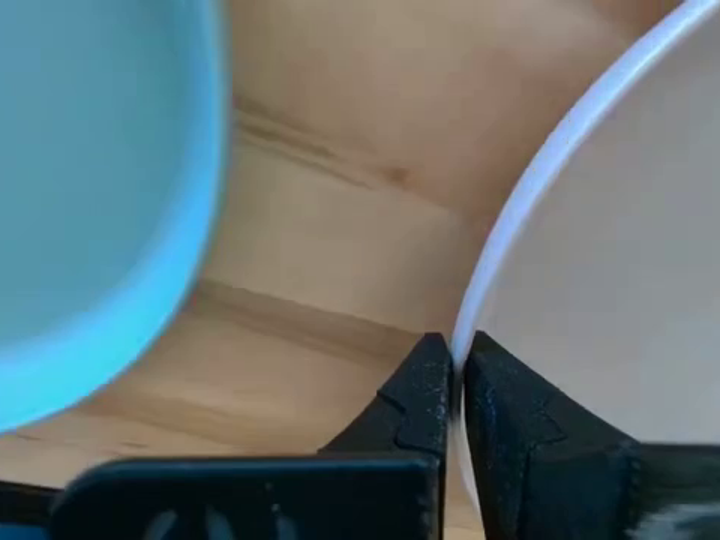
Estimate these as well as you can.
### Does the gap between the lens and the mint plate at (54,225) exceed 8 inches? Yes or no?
No.

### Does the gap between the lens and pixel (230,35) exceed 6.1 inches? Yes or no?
No.

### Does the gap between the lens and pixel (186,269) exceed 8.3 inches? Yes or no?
No.

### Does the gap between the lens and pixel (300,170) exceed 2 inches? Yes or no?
Yes.

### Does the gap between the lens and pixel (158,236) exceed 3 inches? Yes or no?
Yes.

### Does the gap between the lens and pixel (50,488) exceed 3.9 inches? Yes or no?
Yes.

